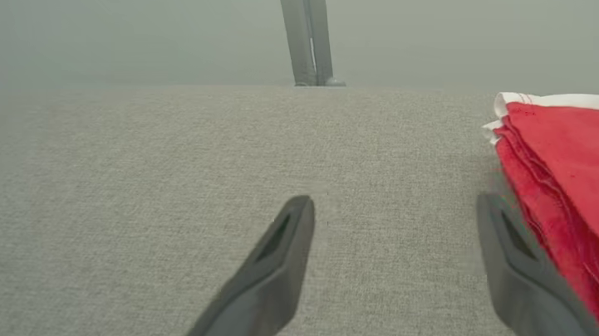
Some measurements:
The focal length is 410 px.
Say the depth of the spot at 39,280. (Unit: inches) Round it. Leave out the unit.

10

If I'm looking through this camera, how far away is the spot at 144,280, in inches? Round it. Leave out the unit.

10

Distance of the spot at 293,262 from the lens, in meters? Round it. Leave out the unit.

0.09

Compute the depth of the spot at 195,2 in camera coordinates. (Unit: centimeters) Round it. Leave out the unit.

66

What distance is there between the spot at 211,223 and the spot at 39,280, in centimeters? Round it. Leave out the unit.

10

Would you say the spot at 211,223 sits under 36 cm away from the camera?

yes

